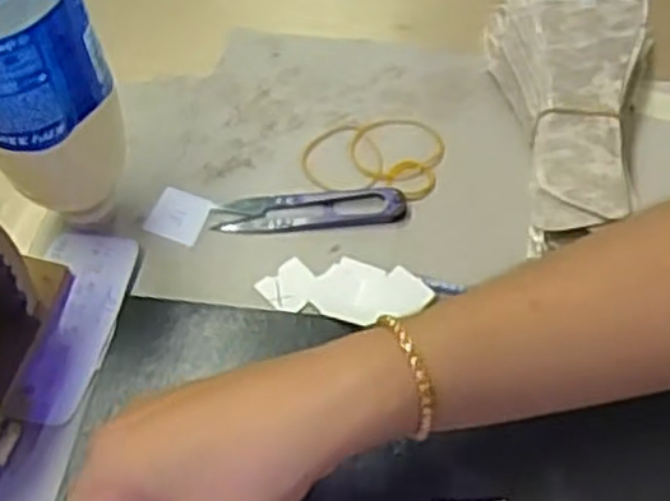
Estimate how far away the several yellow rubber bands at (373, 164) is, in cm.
50.2
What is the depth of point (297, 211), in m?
0.48
